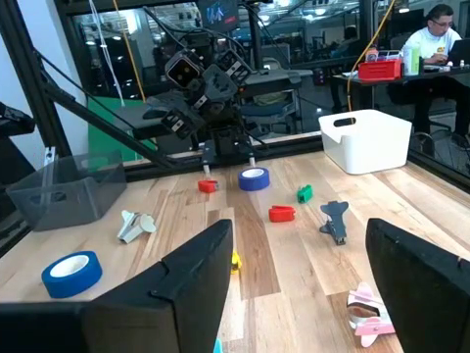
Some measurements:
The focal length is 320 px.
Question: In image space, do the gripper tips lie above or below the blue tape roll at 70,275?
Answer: above

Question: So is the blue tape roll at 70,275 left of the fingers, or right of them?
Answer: left

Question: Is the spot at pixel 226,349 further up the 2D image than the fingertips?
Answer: no

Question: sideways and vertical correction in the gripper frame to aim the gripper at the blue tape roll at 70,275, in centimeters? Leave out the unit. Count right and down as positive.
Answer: [-25.3, 18.5]

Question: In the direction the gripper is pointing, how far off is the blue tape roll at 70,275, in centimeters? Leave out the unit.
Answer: 21.2

